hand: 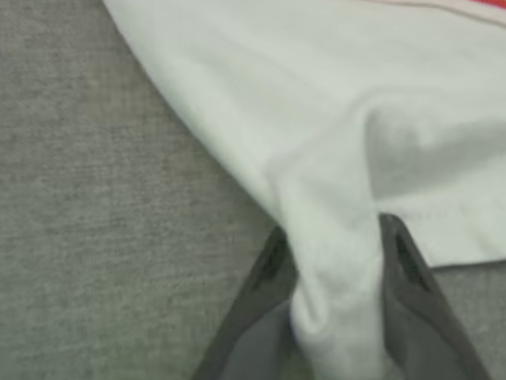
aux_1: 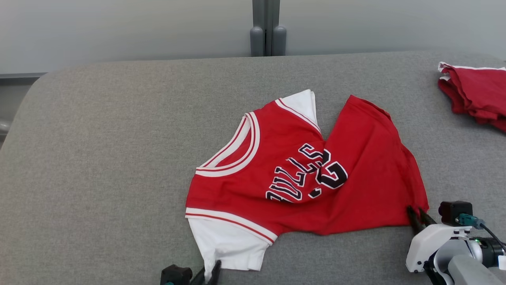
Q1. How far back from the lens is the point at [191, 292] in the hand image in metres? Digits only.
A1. 0.094

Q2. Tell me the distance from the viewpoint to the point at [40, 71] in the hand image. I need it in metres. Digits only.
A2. 0.107

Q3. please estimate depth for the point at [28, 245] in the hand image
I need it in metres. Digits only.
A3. 0.094

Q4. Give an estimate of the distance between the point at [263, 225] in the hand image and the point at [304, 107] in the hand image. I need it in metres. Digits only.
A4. 0.028

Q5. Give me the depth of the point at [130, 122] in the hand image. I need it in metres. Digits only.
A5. 0.104

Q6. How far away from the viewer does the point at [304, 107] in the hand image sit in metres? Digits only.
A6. 0.101

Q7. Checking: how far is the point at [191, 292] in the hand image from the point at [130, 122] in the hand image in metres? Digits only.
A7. 0.040

